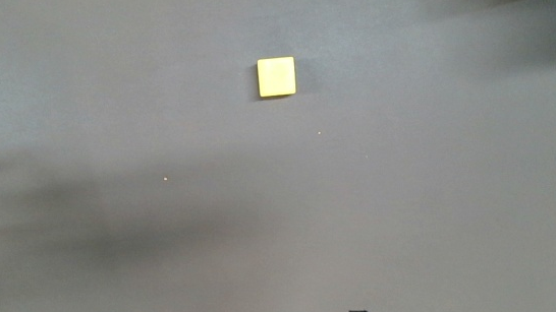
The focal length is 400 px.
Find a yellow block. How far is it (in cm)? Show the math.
Position in the image: (276, 77)
Edges: (275, 57), (278, 96)
Size in pixels = √((278 - 275)² + (96 - 57)²) = 39 px
Physical size ≈ 5.2 cm
Depth = focal length × physical size / size in pixels = 400 × 5.2 / 39 = 53.3 cm
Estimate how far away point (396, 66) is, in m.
0.574
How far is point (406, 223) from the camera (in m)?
0.620
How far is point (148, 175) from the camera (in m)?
0.608
